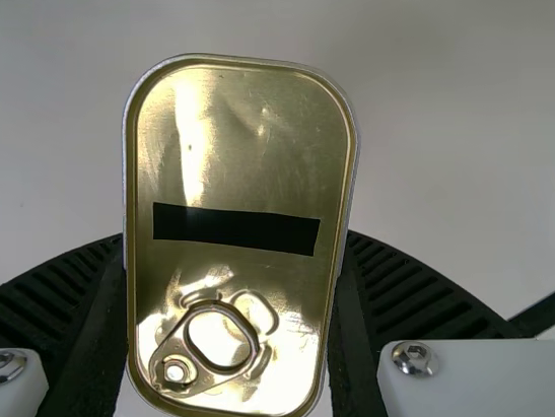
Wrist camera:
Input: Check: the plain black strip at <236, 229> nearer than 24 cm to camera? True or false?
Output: True.
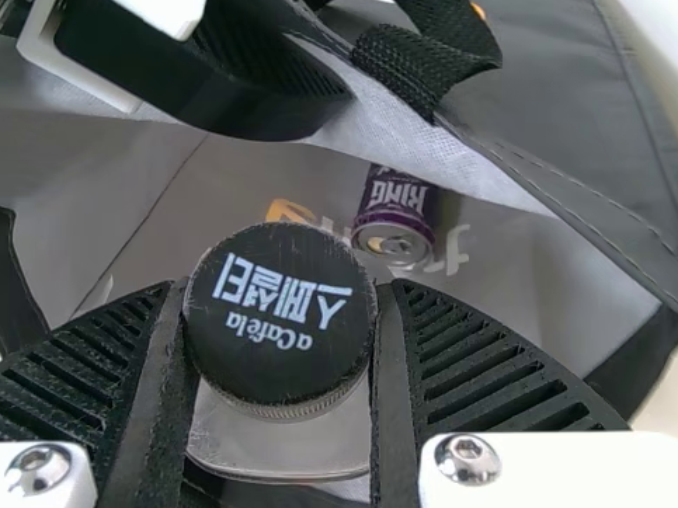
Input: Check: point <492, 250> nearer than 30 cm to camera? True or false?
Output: False.
